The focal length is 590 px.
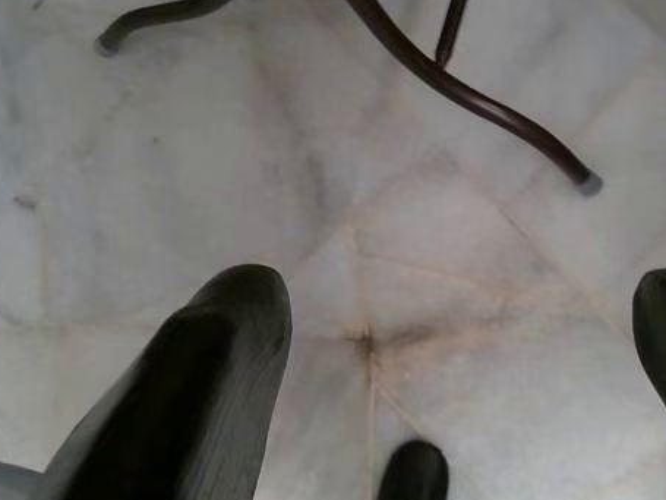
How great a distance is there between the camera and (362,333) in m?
0.680

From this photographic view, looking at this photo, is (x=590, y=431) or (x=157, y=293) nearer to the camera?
(x=590, y=431)

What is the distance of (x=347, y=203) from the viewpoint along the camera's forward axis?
719 mm

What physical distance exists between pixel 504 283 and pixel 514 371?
0.099 metres

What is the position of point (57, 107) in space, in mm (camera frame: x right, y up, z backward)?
(-374, 194, -833)

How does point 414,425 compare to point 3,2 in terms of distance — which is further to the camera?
point 3,2

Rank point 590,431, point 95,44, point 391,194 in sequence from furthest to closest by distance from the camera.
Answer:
point 95,44 → point 391,194 → point 590,431

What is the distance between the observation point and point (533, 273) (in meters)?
0.667

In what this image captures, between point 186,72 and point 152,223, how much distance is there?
213mm

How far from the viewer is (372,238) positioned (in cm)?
70.4

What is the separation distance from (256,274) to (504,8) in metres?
0.754

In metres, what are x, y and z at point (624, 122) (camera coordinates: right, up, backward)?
(0.356, 0.156, -0.697)

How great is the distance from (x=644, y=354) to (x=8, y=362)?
792 mm

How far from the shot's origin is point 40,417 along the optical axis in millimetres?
721

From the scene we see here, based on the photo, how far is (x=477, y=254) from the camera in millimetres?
681

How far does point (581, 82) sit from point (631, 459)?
44.4 cm

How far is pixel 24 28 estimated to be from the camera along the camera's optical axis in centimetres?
87.7

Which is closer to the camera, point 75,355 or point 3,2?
point 75,355

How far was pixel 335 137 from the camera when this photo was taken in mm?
741

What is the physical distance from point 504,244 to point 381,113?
0.729 ft

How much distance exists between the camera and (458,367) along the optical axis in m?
0.655

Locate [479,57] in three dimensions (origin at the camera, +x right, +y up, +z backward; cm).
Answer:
(18.5, 24.2, -73.2)

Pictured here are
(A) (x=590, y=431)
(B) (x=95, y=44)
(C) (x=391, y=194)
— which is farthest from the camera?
(B) (x=95, y=44)
